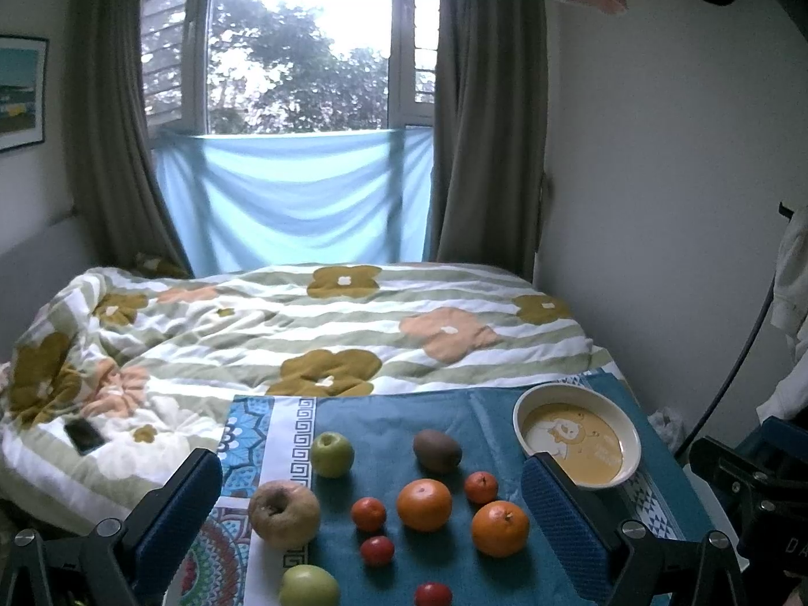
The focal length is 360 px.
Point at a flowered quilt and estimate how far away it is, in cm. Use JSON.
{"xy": [152, 361], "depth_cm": 89.5}
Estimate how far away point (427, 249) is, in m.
1.65
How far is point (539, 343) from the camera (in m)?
0.97
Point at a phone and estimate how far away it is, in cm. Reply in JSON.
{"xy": [82, 434], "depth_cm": 63.1}
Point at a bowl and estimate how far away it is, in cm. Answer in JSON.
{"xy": [543, 395], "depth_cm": 48.6}
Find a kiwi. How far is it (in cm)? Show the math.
Pixel: (438, 452)
Opposite edges: (413, 440), (459, 463)
Size in pixels = sqrt((459 - 413)**2 + (463 - 440)**2) = 51 px
Actual size ~ 6.1 cm
Depth = focal length * actual size / size in pixels = 360 * 6.1 / 51 = 43.1 cm
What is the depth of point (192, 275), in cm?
159.3
